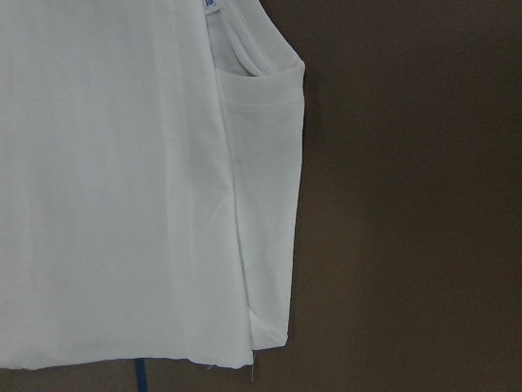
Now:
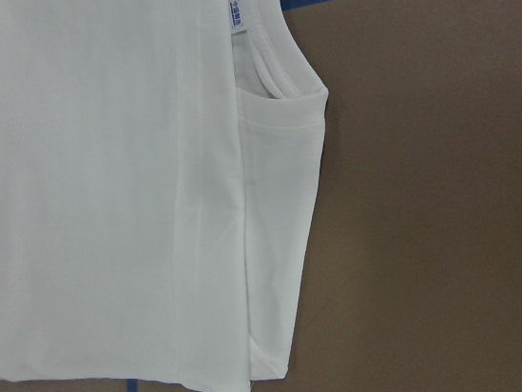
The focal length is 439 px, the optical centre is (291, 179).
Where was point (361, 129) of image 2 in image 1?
[340, 100]
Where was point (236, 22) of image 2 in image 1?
[209, 2]
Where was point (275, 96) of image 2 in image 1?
[253, 74]
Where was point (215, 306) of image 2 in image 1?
[213, 284]
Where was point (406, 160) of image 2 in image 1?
[386, 126]
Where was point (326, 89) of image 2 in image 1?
[302, 63]
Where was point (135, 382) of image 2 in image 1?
[145, 360]
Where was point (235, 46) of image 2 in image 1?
[210, 26]
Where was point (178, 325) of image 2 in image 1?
[180, 304]
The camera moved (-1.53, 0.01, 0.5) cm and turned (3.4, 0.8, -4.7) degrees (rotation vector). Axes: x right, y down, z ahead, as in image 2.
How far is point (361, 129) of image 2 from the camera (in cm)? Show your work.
Match in image 1: (340, 100)
Lens distortion: small
Without the rotation = (340, 100) rotated by (-3.4, -0.8, 4.7) degrees = (339, 131)
Disparity in x = 339 - 361 = -22 px
Pixels from centre = 339 - 291 = 48 px
Depth = (focal length * move right - pixels from centre * move ahead) / disparity = (439 * (-1.53) - 48 * 0.5) / (-22) = (-671.67 - 24) / (-22) = -695.67 / (-22) = 31.6 cm
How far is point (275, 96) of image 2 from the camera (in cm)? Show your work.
Match in image 1: (253, 74)
Lens distortion: small
Without the rotation = (253, 74) rotated by (-3.4, -0.8, 4.7) degrees = (255, 98)
Disparity in x = 255 - 275 = -20 px
Pixels from centre = 255 - 291 = -36 px
Depth = (focal length * move right - pixels from centre * move ahead) / disparity = (439 * (-1.53) - (-36) * 0.5) / (-20) = (-671.67 - (-18)) / (-20) = -653.67 / (-20) = 32.7 cm
